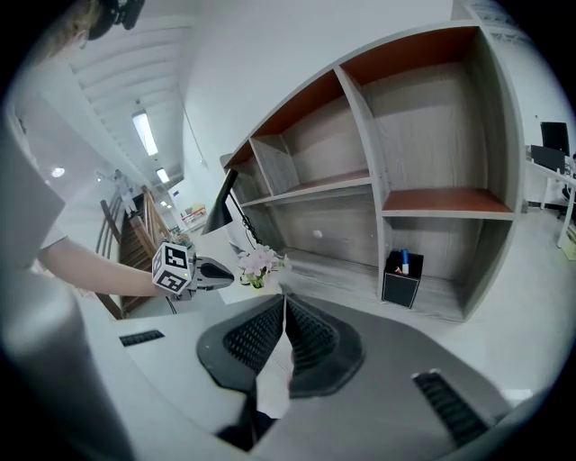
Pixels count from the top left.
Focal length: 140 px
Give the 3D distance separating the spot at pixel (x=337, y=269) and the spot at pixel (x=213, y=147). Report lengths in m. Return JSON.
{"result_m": 1.307}
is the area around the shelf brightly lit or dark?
brightly lit
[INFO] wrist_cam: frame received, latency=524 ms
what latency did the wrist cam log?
The wrist cam logged a latency of 524 ms.
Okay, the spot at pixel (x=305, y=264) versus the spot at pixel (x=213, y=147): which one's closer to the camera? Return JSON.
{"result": "spot at pixel (x=305, y=264)"}
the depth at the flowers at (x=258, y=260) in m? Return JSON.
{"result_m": 0.441}
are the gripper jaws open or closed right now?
closed, or nearly so
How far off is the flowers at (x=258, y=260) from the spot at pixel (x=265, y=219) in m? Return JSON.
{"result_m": 0.349}
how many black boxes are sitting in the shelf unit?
one
